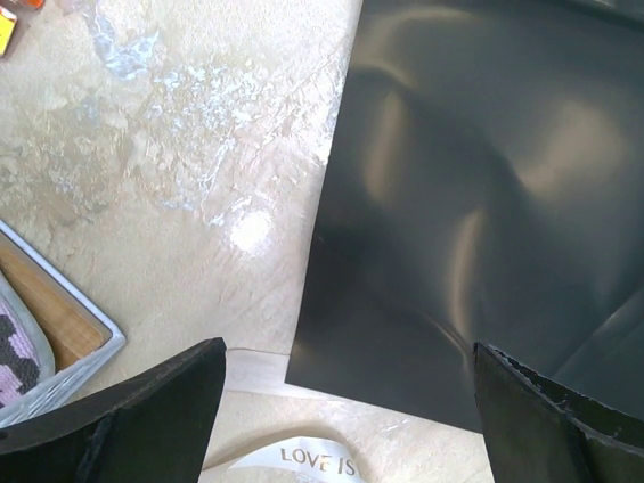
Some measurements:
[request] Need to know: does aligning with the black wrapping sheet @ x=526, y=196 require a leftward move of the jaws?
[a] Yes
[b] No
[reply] b
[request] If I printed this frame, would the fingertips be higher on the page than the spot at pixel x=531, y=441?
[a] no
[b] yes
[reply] b
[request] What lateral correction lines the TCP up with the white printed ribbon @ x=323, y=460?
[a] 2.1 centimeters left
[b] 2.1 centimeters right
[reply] a
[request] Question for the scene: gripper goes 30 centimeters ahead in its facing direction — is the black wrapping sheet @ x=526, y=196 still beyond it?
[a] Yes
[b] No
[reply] b
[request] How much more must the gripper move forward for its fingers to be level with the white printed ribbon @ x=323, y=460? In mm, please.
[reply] 15 millimeters
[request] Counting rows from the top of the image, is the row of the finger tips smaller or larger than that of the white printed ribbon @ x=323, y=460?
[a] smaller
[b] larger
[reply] a
